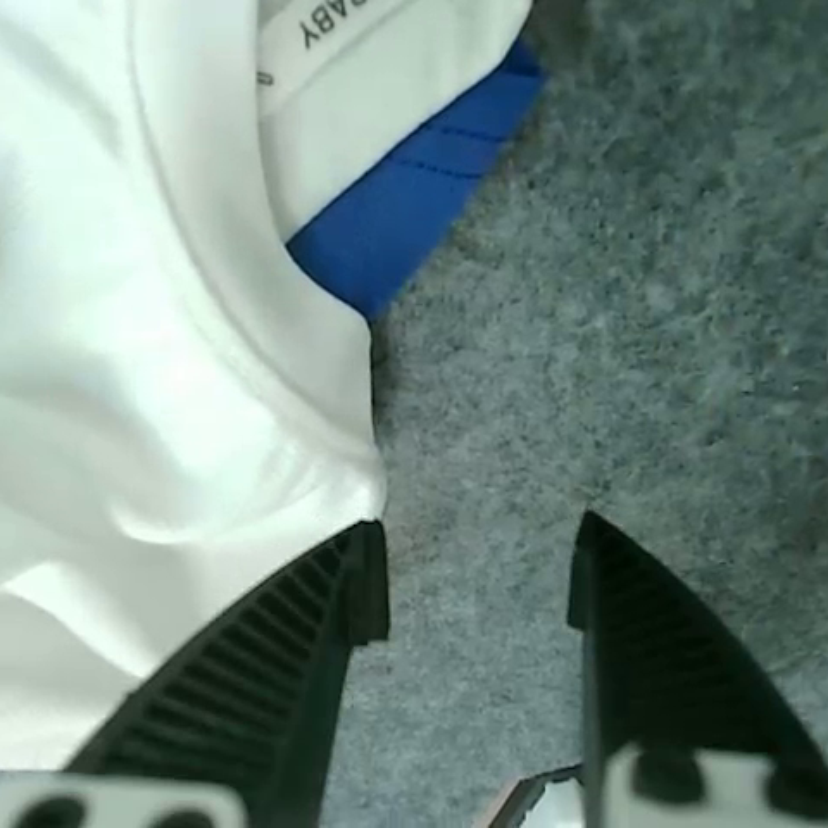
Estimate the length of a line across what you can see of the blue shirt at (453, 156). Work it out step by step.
True size ≈ 5.0 cm
Opposite edges: (324, 286), (540, 71)
Apparent size = √((540 - 324)² + (286 - 71)²) = 305 px
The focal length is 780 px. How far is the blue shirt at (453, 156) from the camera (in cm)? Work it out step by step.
Distance = focal length × true size / apparent size = 780 × 5.0 / 305 = 12.8 cm
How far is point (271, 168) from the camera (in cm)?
12.6
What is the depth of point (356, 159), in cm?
12.7
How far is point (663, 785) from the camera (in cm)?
7.5
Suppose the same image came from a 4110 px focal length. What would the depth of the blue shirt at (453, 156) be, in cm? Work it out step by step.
Distance = focal length × true size / apparent size = 4110 × 5.0 / 305 = 67.4 cm
